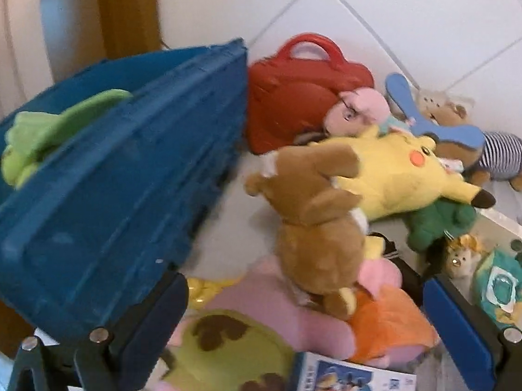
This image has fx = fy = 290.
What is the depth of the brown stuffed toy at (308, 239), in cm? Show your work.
Actual size: about 15.9 cm
Edge pixels: (298, 146), (315, 295)
Size in the image = sqrt((315 - 298)^2 + (295 - 146)^2) = 150 px
Depth = focal length * actual size / size in the image = 290 * 15.9 / 150 = 30.7 cm
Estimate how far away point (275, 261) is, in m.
0.39
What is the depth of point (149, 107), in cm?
26.3
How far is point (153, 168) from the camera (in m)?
0.28
